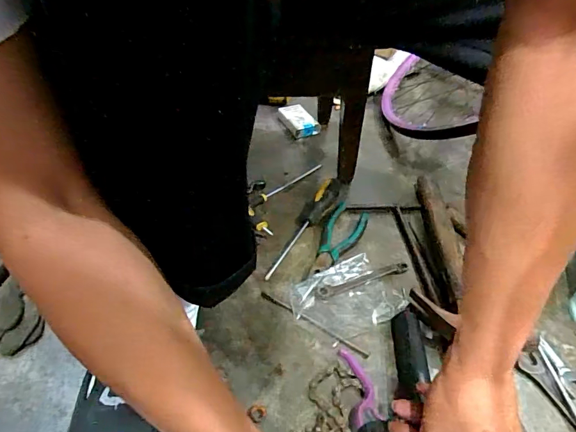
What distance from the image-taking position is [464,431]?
321mm

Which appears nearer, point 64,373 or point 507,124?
point 507,124

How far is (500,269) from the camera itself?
0.970 feet

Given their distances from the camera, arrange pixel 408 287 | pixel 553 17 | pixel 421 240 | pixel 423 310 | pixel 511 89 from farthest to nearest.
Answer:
pixel 421 240 > pixel 408 287 > pixel 423 310 > pixel 511 89 > pixel 553 17

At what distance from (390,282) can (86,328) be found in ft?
1.39

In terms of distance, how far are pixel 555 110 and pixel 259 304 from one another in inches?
15.37

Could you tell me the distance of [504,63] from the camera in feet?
0.89

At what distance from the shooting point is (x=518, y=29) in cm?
25.6

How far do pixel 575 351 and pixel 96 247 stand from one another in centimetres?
58.4

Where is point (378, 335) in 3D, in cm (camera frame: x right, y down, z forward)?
(11.3, 15.1, 52.4)

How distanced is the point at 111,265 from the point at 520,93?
0.28 meters

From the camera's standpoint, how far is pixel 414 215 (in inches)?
27.26

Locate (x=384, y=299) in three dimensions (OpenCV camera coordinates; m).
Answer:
(0.126, 0.110, 0.548)

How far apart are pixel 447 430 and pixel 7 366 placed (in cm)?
45.3

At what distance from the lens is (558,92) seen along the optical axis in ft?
0.83

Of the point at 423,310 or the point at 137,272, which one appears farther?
the point at 423,310

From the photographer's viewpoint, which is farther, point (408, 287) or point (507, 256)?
point (408, 287)

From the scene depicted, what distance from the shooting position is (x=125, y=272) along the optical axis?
26.7 centimetres

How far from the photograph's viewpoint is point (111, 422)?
1.211ft

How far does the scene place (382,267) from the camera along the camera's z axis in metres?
0.60

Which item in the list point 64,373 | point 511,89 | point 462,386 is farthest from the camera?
point 64,373

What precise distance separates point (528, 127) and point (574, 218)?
0.06 metres

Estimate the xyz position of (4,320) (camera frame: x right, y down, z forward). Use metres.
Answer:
(-0.341, 0.126, 0.470)
